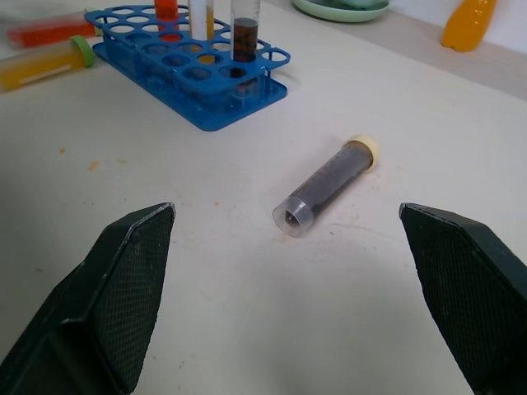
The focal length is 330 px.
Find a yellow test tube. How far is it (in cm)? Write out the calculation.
Location: (34, 66)
Endpoints: (39, 48), (48, 77)
Size in the image = sqrt((48 - 39)**2 + (77 - 48)**2) = 30 px
Actual size ~ 3.3 cm
Depth = focal length * actual size / size in the image = 330 * 3.3 / 30 = 36.3 cm
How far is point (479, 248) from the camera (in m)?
0.07
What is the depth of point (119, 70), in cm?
39.1
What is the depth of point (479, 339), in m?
0.07
